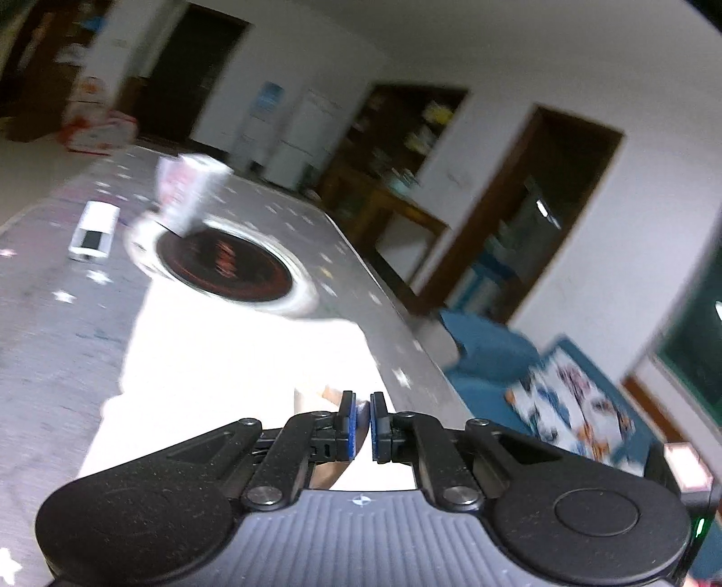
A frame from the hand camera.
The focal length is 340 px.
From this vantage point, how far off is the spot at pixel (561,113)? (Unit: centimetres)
182.8 cm
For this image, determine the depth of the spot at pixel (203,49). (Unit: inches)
115.5 in
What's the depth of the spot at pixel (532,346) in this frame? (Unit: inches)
62.9 in
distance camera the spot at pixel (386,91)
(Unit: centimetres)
386.6 cm
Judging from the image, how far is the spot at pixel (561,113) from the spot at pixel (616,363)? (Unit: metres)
1.823 m
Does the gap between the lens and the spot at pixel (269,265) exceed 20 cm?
yes
